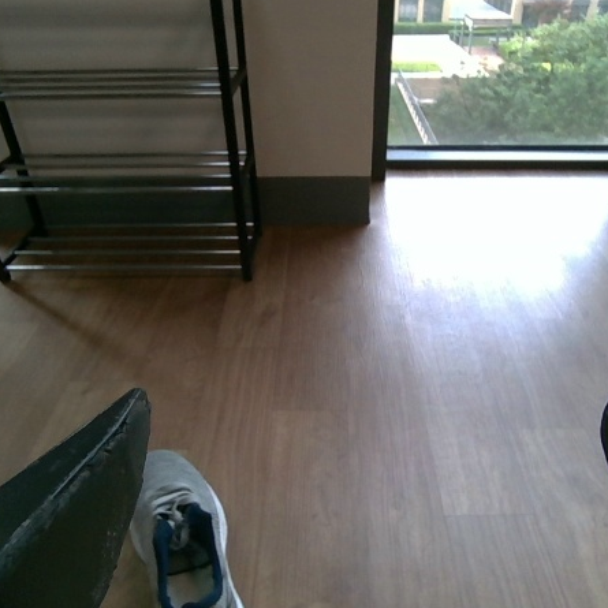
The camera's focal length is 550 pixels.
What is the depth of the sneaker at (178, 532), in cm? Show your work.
True size ≈ 9.7 cm
Opposite edges: (133, 542), (226, 523)
Size in pixels = √((226 − 133)² + (542 − 523)²) = 95 px
Depth = focal length × true size ÷ size in pixels = 550 × 9.7 ÷ 95 = 56.2 cm
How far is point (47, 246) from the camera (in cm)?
115.5
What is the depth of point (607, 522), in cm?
62.0
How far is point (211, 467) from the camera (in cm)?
67.6
